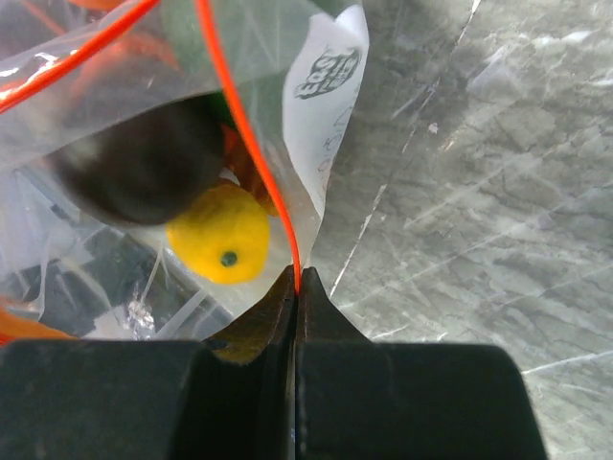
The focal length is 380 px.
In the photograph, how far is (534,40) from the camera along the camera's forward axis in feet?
0.50

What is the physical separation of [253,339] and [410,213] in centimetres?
15.7

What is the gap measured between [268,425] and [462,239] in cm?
16.8

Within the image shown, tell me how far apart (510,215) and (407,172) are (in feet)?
0.19

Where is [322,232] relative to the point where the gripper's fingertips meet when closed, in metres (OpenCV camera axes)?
(0.011, -0.015, 0.112)

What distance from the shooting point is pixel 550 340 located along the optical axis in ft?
0.65

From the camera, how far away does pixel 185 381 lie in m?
0.03

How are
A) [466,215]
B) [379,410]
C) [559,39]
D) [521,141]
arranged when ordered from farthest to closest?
1. [466,215]
2. [521,141]
3. [559,39]
4. [379,410]

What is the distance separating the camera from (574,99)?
152mm

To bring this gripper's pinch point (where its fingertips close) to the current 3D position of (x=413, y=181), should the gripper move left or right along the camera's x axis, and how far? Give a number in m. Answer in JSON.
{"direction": "right", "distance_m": 0.060}

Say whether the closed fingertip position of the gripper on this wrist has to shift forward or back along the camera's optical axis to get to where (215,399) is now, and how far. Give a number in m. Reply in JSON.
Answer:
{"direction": "back", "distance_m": 0.109}

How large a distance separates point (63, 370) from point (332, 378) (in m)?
0.02

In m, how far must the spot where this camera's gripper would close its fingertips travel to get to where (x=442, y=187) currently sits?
0.10

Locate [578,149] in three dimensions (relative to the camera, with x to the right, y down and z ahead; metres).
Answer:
(0.112, -0.033, 0.158)

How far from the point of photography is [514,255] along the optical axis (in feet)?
0.63

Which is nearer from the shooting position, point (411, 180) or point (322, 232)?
point (411, 180)

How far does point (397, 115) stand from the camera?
0.20 m

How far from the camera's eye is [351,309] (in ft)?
0.90

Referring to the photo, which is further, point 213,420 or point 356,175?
point 356,175

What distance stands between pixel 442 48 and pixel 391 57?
0.084 ft

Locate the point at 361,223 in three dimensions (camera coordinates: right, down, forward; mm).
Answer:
(30, -3, 240)

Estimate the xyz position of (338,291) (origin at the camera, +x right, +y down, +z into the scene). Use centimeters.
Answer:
(1.8, 4.7, 27.6)

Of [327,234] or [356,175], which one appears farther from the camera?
[327,234]

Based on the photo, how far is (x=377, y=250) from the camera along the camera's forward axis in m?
0.24

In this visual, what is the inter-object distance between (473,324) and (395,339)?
5.9cm

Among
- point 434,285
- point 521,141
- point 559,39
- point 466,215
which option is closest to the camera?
point 559,39

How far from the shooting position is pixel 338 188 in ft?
0.79
